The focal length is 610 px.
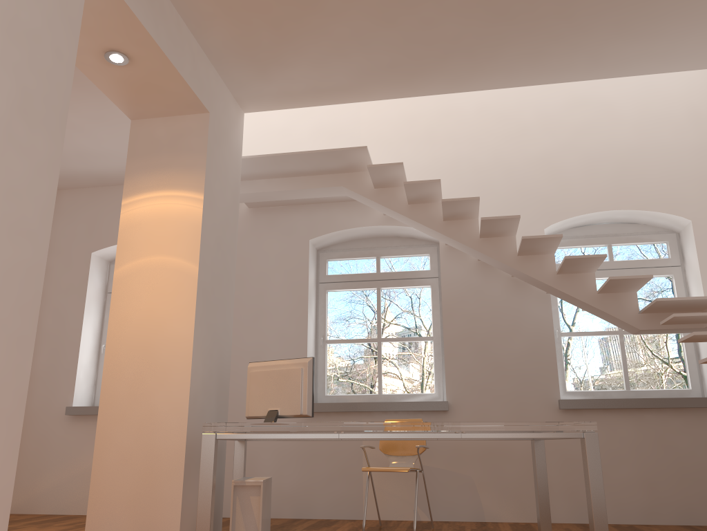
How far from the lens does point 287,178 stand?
5.69 metres

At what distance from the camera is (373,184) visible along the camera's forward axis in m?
5.52

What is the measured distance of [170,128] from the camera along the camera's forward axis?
180 inches

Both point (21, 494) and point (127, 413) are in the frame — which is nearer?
point (127, 413)

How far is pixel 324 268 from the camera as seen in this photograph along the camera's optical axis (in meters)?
6.44

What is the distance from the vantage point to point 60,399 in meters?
6.18

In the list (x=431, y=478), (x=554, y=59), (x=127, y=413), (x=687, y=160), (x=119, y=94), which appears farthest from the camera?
(x=687, y=160)

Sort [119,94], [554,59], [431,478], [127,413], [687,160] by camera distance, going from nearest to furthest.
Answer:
[127,413], [119,94], [554,59], [431,478], [687,160]

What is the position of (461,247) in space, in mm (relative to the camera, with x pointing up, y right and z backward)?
(154, 943, -5345)

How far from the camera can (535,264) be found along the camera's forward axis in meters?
5.07

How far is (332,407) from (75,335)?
2848 mm

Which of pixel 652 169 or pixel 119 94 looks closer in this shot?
pixel 119 94

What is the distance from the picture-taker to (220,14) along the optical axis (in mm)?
4097

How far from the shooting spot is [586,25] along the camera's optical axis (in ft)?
13.9

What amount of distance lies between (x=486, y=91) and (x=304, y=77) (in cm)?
235

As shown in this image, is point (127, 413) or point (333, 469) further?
point (333, 469)

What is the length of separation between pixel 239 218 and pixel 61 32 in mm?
3630

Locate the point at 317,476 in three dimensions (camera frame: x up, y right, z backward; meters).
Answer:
(-1.91, -0.33, -5.54)

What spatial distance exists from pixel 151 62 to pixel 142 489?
2713 millimetres

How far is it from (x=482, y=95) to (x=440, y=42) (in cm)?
207

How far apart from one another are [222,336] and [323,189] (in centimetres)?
177

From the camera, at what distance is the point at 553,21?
4.18 metres

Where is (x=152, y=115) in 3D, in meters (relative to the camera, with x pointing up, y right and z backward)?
(1.12, -1.50, -4.57)
